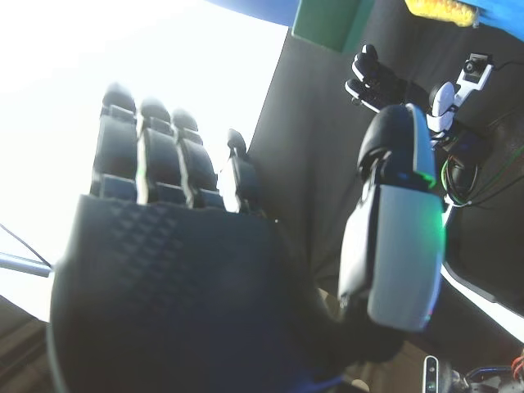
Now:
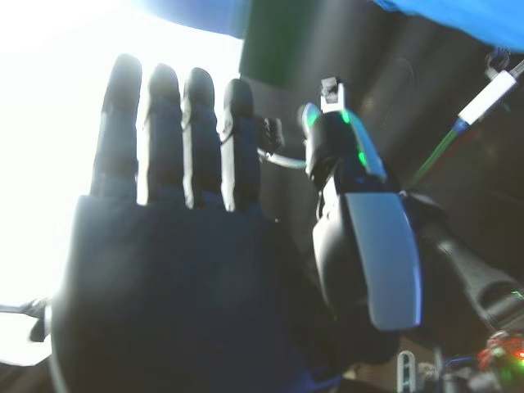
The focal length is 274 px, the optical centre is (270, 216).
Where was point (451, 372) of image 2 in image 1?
[480, 381]
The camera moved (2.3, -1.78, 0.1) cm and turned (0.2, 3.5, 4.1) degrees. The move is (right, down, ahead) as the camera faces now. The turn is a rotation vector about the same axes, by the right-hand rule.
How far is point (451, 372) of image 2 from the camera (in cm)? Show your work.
Match in image 1: (480, 381)
Lens distortion: too large to triangulate
Depth: about 42.2 cm
